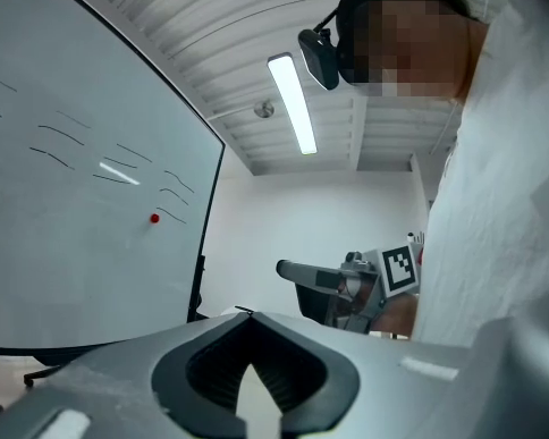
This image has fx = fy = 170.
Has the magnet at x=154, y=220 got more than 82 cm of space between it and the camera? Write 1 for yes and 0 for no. 0
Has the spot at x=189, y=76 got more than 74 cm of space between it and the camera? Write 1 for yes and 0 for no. 1
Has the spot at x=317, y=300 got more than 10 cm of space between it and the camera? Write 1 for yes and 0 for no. 1
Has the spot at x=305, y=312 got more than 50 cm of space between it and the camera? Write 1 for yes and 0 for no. 0
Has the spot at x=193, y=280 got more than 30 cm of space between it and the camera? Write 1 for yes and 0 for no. 1
